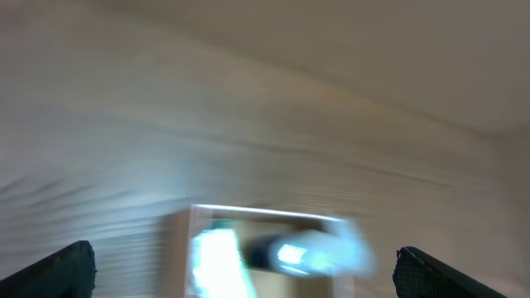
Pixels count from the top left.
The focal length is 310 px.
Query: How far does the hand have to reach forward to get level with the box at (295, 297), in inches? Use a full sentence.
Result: Projected onto the approach axis, the distance from the fingertips to the box at (295, 297) comes to 8.4 inches.
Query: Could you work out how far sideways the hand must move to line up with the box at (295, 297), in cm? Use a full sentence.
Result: To be in line with the box at (295, 297), the fingertips should slide 6.7 centimeters right.
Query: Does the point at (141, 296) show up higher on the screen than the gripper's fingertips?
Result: No.
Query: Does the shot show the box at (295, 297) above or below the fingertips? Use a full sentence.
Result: In the shot, the box at (295, 297) is below the fingertips.
